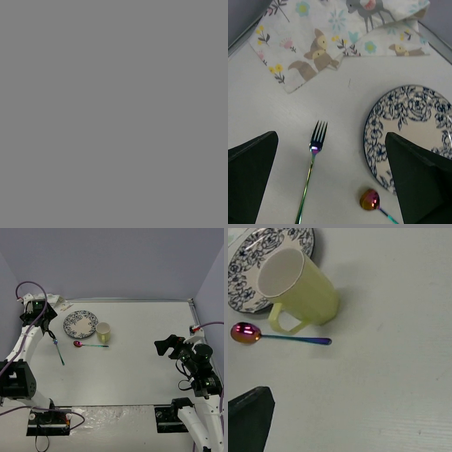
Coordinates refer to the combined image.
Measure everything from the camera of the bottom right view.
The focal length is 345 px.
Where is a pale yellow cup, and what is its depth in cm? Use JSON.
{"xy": [300, 292], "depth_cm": 45.9}
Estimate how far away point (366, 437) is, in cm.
43.4
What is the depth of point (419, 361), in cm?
44.1
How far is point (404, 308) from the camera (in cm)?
48.5
